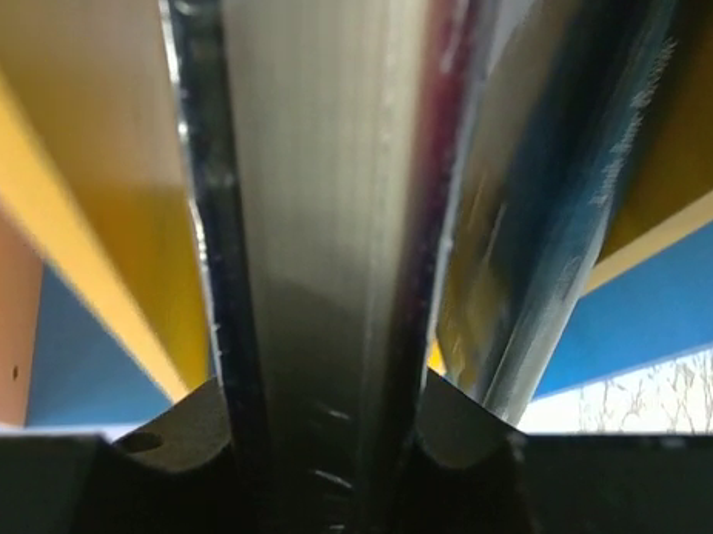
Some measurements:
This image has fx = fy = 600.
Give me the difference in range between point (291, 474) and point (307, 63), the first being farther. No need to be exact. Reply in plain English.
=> Something like 3 centimetres.
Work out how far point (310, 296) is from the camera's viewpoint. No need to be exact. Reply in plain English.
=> Estimated at 6 centimetres.
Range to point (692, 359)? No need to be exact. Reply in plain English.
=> The depth is 33 centimetres.
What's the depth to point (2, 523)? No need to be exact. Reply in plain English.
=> It's roughly 3 centimetres from the lens.
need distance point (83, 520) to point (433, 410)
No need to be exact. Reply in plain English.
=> roughly 6 centimetres
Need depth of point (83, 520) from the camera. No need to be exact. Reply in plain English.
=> About 4 centimetres.
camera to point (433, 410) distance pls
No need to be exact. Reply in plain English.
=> The depth is 9 centimetres.
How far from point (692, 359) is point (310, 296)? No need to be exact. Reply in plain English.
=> About 33 centimetres, straight-line.
